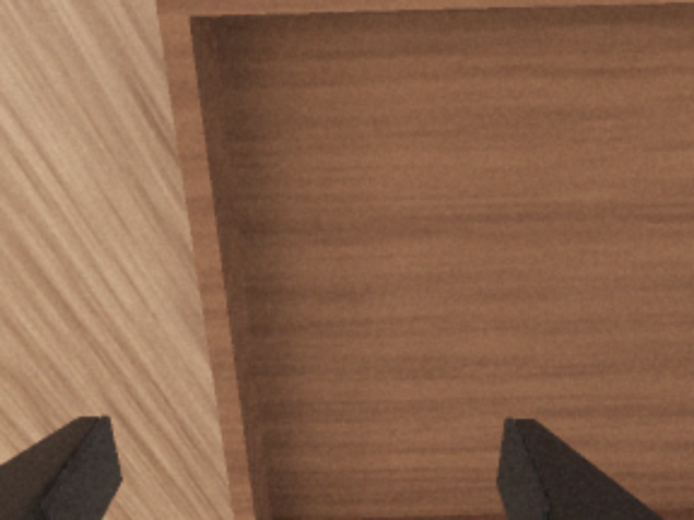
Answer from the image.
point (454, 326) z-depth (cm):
21
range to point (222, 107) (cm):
18
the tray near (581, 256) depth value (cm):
20
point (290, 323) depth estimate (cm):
21
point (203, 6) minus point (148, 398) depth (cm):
-8
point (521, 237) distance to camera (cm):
20
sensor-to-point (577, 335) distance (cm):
21
